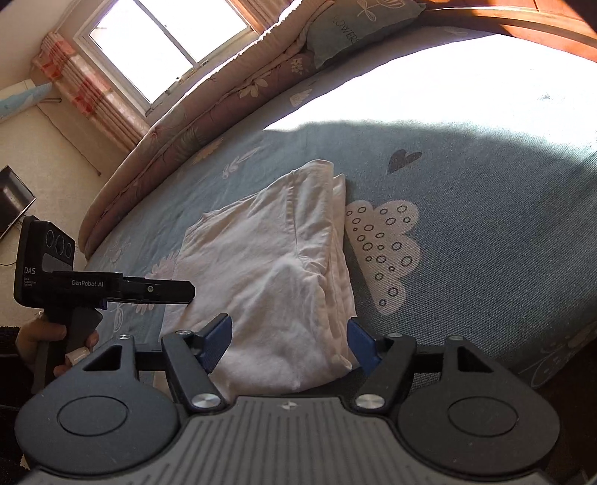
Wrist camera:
The estimated depth of the surface at column 325, row 400 from the camera is 5.8 cm.
The estimated depth of the surface at column 492, row 293 from the camera is 13.2 cm.
The estimated depth of the surface at column 181, row 30 from the camera is 182.8 cm.
The estimated depth of the surface at column 139, row 74 from the camera is 207.7 cm.
